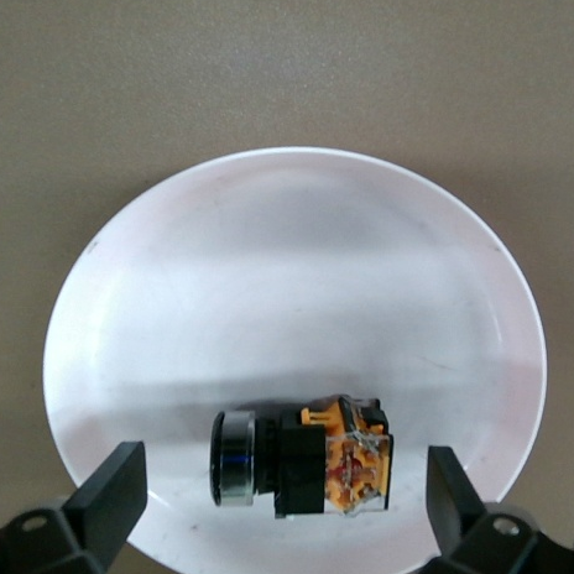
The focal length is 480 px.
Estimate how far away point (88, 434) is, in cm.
18.6
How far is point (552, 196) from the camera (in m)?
0.18
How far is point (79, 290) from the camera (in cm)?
16.5
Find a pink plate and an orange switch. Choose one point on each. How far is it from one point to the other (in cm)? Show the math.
Pink plate: at (296, 267), depth ≈ 18.1 cm
Orange switch: at (301, 462), depth ≈ 17.2 cm
Difference in the image plane ≈ 7.0 cm
Depth difference = 18.1 − 17.2 = 0.9 cm
Distance = √(difference in the image plane² + depth difference²) = √(7.0² + 0.9²) = 7.1 cm
